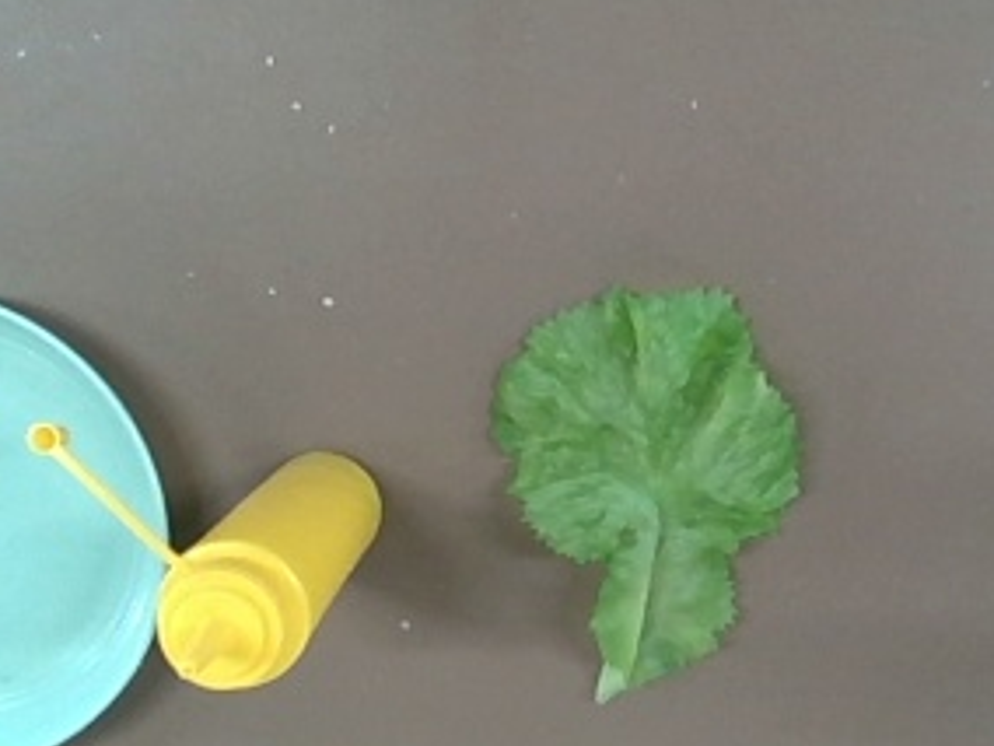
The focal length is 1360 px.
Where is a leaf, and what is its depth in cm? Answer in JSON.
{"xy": [649, 457], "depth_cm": 53.8}
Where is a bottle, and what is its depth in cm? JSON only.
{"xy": [274, 569], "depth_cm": 41.2}
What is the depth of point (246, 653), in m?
0.402
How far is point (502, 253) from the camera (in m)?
0.538
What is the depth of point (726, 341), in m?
0.532
